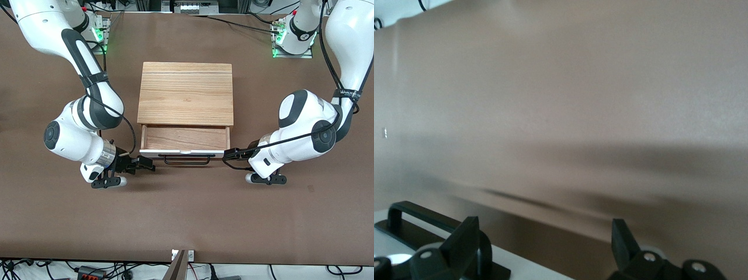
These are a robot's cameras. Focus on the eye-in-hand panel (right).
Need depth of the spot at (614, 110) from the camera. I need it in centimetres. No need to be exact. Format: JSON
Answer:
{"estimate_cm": 28}
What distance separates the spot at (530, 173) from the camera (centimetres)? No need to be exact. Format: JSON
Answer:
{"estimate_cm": 35}
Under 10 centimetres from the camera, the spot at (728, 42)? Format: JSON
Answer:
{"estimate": false}
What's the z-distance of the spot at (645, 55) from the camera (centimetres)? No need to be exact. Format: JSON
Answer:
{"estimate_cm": 26}
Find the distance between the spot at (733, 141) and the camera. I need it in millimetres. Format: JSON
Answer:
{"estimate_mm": 222}
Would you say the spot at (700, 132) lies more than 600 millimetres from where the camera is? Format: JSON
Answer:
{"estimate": false}
